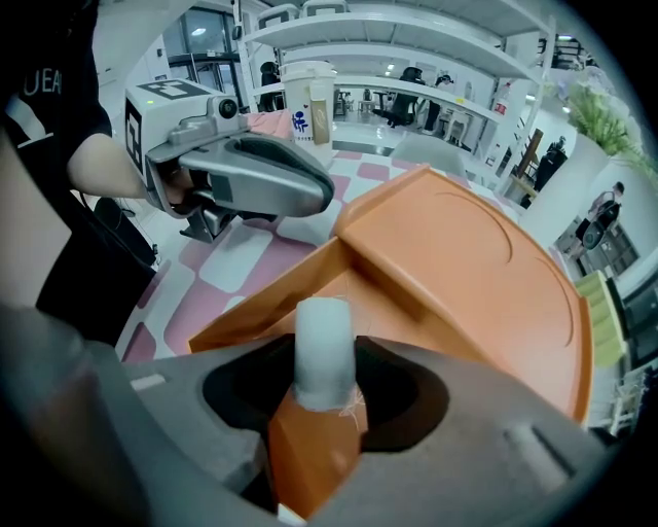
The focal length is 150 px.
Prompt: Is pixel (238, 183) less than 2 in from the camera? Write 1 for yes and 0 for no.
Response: 0

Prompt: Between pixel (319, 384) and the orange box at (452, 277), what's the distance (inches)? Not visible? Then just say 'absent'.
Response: 3.8

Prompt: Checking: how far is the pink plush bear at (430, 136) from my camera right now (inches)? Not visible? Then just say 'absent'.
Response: absent

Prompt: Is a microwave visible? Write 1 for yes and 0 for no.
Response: 0

